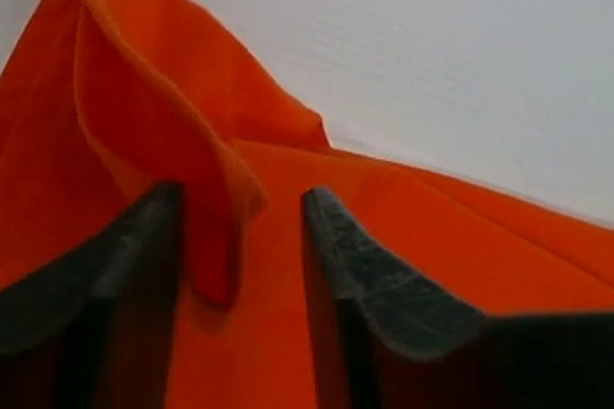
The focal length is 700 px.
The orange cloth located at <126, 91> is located 8.3 centimeters from the end effector's fingertips.
